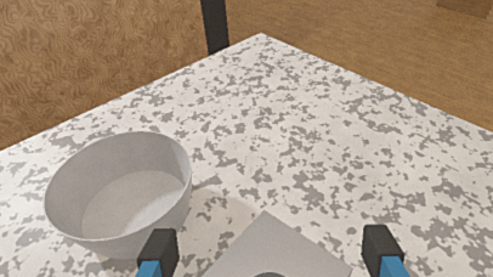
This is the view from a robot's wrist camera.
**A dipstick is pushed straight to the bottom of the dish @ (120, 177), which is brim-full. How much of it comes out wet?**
approximately 4.3 cm

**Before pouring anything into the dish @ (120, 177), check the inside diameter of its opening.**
approximately 10.9 cm

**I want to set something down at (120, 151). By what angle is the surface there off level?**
approximately 78°

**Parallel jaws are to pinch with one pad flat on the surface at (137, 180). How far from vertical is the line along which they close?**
approximately 0°

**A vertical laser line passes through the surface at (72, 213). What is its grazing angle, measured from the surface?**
approximately 15°

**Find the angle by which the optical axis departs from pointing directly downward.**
approximately 47°

